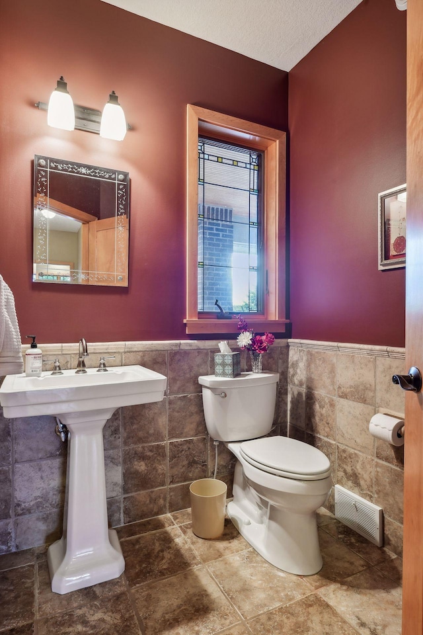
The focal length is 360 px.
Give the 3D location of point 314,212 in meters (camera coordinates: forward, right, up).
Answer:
(2.27, 0.64, 0.65)

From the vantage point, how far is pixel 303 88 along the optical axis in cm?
236

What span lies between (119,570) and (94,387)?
0.83m

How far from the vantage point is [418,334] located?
924 mm

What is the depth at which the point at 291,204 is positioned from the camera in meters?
2.47

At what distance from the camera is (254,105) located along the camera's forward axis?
7.84 feet

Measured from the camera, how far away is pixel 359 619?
1321 mm

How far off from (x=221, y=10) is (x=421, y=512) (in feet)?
8.11

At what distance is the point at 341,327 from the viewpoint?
2039mm

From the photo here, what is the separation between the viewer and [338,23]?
207 cm

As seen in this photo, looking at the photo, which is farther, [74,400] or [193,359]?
[193,359]

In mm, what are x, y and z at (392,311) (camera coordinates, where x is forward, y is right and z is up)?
(1741, 866, 27)

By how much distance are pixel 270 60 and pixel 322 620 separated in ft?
9.80

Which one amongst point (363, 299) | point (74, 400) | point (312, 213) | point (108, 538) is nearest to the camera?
point (74, 400)

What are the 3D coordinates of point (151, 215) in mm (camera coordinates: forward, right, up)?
(2068, -341, 581)

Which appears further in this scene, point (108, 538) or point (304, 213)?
point (304, 213)

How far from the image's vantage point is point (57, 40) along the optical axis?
6.07 feet

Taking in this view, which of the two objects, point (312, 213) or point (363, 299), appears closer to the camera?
point (363, 299)

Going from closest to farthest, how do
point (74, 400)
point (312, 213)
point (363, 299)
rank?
1. point (74, 400)
2. point (363, 299)
3. point (312, 213)

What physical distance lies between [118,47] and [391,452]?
2517mm

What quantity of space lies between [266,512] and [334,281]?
129cm

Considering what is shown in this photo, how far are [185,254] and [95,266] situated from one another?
0.53 m

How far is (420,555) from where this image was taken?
0.91 metres
